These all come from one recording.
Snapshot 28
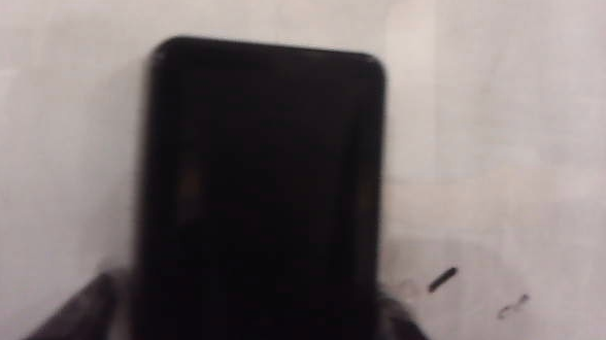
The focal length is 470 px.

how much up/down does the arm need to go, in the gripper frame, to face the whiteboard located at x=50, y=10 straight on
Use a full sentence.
The vertical component of the whiteboard located at x=50, y=10's offset from the gripper axis, in the wrist image, is 49 mm up.

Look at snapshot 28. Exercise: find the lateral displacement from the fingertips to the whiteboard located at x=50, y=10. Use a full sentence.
The side offset from the fingertips to the whiteboard located at x=50, y=10 works out to 39 mm left.

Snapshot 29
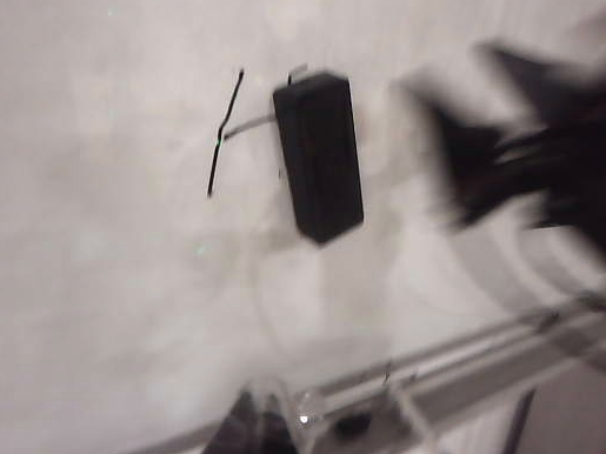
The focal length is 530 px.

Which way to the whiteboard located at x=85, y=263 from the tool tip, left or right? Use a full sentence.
Horizontally, the whiteboard located at x=85, y=263 is offset from the gripper to the left.

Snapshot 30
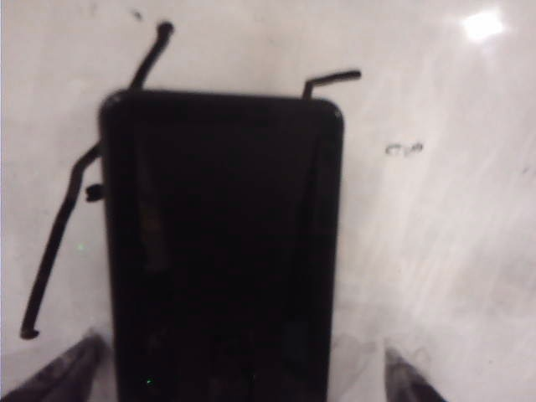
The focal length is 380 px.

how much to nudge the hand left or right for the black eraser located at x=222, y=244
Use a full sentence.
For the fingers to line up with the black eraser located at x=222, y=244, the hand should shift 5 mm left.

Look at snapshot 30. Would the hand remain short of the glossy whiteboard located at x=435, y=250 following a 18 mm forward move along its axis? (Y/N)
Y.

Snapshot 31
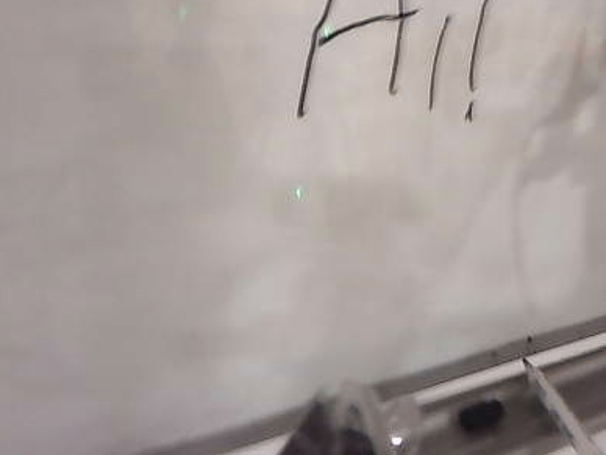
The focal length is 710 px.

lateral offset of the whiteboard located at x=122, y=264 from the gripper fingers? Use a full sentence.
Compared with the fingertips, the whiteboard located at x=122, y=264 sits off to the side by 134 mm left.

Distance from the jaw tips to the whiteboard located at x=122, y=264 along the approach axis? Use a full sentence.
The along-axis distance from the fingertips to the whiteboard located at x=122, y=264 works out to 221 mm.

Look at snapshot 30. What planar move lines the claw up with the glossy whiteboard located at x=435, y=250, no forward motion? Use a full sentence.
In the wrist camera view, aligning the jaws with the glossy whiteboard located at x=435, y=250 takes a move of 60 mm right and 6 mm up.

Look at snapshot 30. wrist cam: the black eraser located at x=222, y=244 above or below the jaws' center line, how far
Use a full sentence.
In the eye-in-hand camera, the up/down gap between the gripper's aim and the black eraser located at x=222, y=244 is 22 mm up.

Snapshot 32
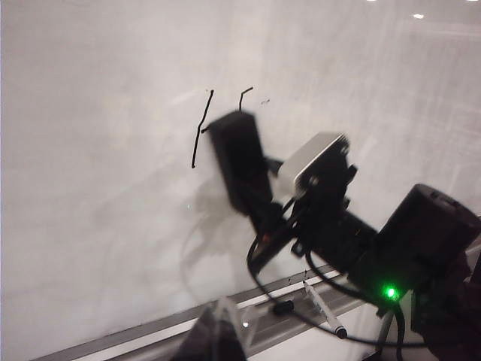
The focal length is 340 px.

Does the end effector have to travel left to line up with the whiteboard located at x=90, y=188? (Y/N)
Y.

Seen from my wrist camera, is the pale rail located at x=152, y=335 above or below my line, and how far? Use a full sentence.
In tool coordinates, the vertical delta from the gripper's pointing axis to the pale rail located at x=152, y=335 is 306 mm down.

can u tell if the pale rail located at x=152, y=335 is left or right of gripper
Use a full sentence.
For alignment with the pale rail located at x=152, y=335, the direction of travel is left.

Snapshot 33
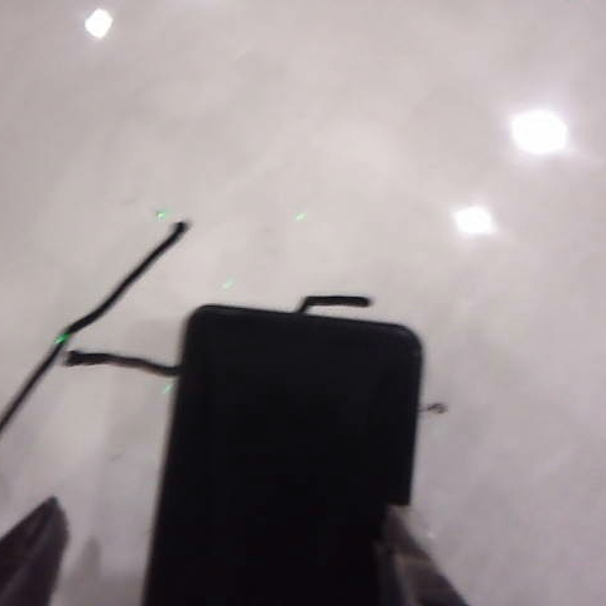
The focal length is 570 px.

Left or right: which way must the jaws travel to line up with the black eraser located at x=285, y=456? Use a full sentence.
To center on the black eraser located at x=285, y=456, the arm must translate right.

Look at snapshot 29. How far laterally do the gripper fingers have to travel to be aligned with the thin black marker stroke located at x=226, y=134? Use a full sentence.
The lateral offset of the thin black marker stroke located at x=226, y=134 from the gripper fingertips is 48 mm left.

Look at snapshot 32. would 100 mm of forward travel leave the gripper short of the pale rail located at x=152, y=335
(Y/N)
Y.

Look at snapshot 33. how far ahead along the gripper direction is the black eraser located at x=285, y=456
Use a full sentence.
Along the gripper's pointing direction, the black eraser located at x=285, y=456 lies ahead of the fingertips by 29 mm.

